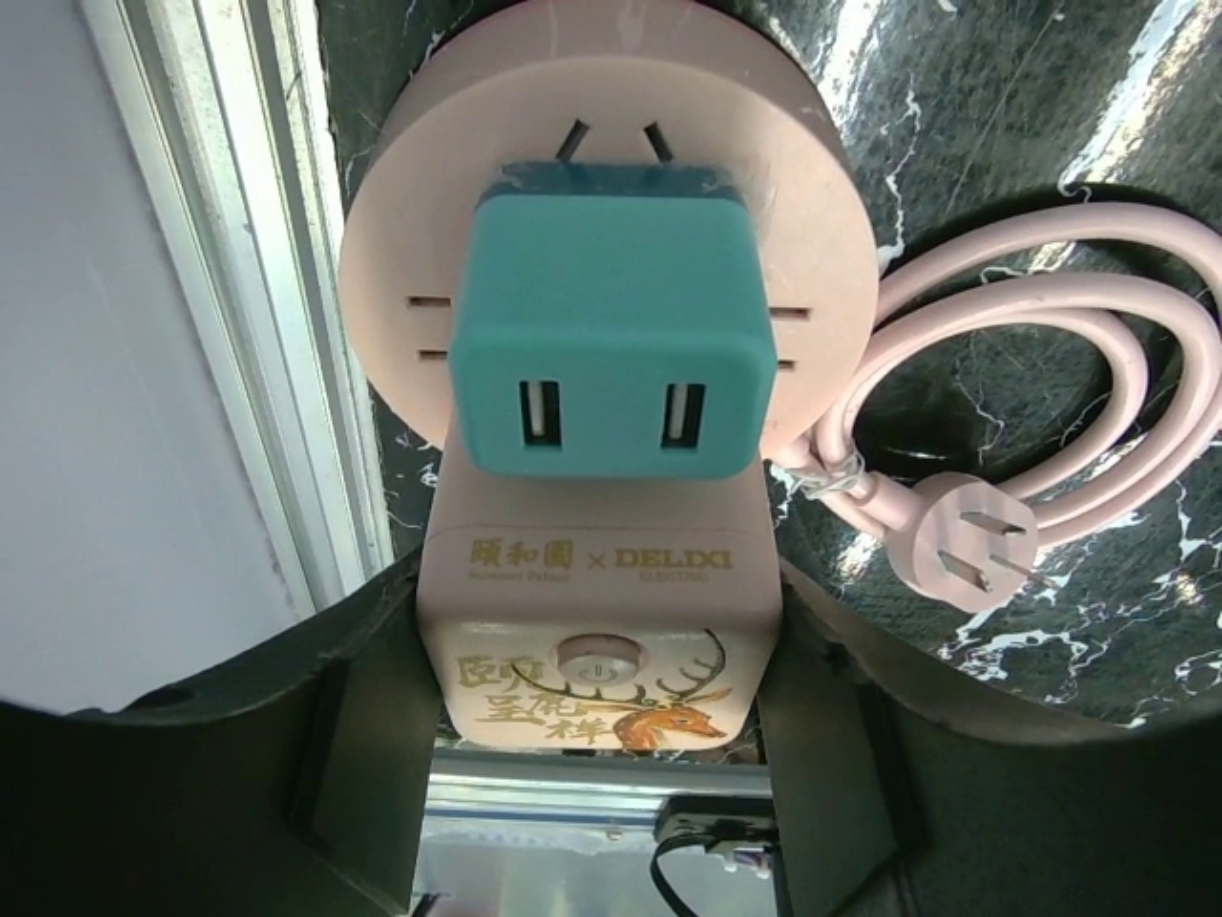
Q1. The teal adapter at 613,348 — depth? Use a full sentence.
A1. The estimated depth of the teal adapter at 613,348 from the camera is 9.2 cm.

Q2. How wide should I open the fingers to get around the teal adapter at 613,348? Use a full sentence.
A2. The true width of the teal adapter at 613,348 is 4.0 cm.

